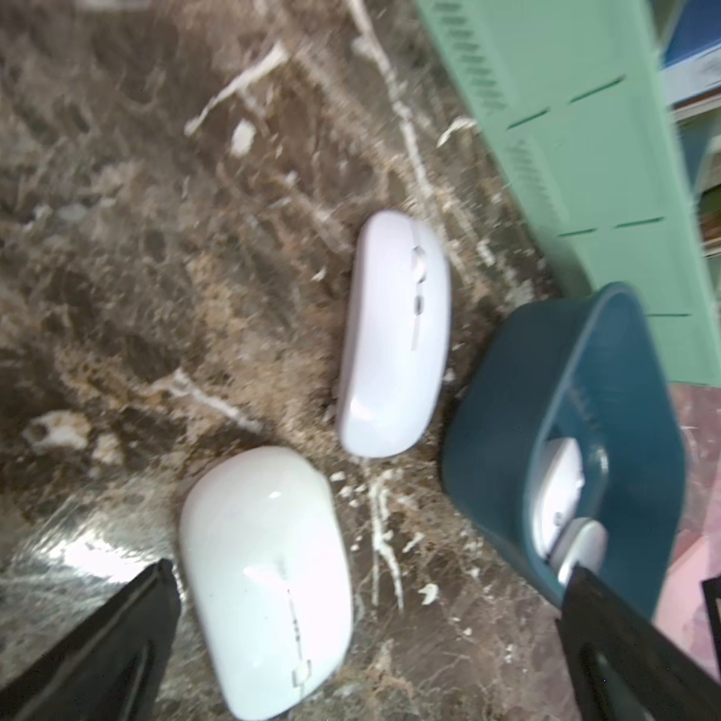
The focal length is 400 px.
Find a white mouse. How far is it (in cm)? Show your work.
Pixel: (264, 554)
Edge pixels: (193, 600), (346, 563)
Span in the image = √((346 - 193)² + (600 - 563)²) = 157 px
True span ≈ 5.9 cm
Distance = focal length · true span / span in the image = 400 · 5.9 / 157 = 15.0 cm
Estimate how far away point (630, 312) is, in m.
0.250
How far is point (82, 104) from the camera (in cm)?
12.7
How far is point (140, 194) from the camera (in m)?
0.139
